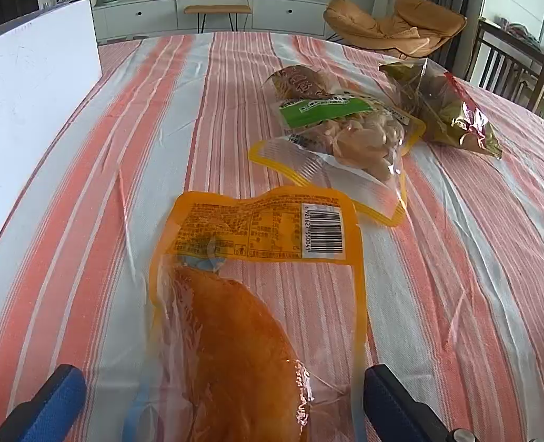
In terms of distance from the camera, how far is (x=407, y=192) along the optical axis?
20.2cm

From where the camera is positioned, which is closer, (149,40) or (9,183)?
(9,183)

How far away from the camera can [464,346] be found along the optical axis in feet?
0.414

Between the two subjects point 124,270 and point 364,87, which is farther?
point 364,87

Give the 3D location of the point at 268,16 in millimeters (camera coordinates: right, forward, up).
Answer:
(39, 2259, 1672)

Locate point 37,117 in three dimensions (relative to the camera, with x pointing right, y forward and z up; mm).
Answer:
(-162, 181, 83)

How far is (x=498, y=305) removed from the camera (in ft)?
0.478

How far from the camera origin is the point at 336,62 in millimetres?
395

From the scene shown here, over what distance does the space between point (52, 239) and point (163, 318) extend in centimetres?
8.0

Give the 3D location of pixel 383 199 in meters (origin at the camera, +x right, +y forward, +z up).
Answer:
(0.066, 0.185, 0.014)

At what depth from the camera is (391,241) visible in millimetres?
166

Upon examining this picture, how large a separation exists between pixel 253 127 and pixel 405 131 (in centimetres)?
12.1

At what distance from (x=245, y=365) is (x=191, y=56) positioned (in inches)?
15.27

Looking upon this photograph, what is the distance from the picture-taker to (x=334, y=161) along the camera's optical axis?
0.622 feet

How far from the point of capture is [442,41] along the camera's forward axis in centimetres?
165.7

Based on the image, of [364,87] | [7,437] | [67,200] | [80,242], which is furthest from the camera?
[364,87]

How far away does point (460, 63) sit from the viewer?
6.439 ft

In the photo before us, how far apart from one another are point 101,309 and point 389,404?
0.115 m

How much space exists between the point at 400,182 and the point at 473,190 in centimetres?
8.8

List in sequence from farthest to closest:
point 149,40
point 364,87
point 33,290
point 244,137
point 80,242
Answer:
point 149,40 > point 364,87 > point 244,137 > point 80,242 > point 33,290

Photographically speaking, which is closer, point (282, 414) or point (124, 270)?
point (282, 414)

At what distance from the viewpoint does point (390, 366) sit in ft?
0.381

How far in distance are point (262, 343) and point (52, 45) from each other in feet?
0.881
